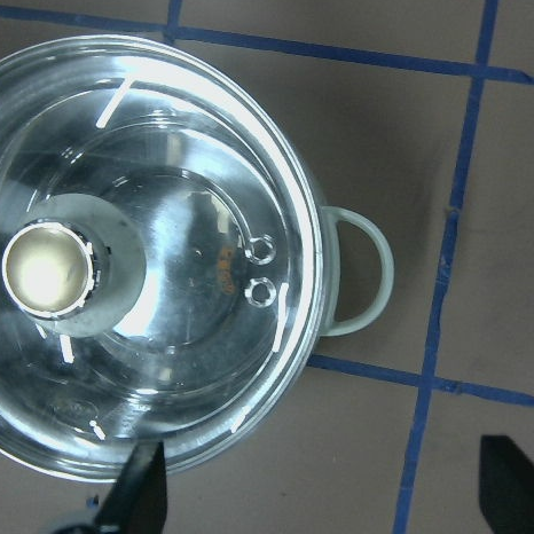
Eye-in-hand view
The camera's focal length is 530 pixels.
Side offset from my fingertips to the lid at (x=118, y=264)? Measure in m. Around 0.088 metres to the left.
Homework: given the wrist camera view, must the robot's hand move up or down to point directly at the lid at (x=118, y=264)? I'd say up.
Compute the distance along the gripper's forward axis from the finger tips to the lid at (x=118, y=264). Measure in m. Something like 0.097 metres.
